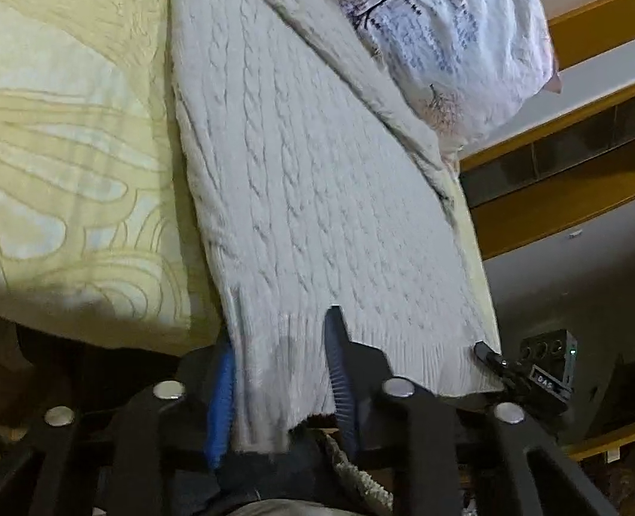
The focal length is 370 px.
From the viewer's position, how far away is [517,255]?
194.1 centimetres

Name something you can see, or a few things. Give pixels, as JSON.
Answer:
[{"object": "pale grey cable-knit sweater", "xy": [303, 149]}]

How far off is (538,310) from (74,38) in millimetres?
3983

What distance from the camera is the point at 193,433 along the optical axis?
0.236 ft

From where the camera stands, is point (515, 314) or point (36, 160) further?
point (515, 314)

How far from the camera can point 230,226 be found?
0.131 m

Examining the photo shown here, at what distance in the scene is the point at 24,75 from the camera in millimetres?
76

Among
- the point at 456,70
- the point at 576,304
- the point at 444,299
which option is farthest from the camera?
the point at 576,304

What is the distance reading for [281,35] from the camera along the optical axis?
23.1 cm

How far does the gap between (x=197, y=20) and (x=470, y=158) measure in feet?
3.445

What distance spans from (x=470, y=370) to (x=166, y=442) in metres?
0.360

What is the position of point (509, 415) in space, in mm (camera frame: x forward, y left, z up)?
(74, -46, -38)

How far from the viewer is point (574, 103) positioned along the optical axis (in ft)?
2.691

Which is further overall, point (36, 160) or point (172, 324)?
point (172, 324)

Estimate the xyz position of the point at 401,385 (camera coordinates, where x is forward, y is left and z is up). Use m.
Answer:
(0.088, -0.022, -0.032)

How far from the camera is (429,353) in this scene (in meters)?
0.282

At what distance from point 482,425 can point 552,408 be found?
15.38 inches

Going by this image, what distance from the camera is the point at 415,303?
285 mm
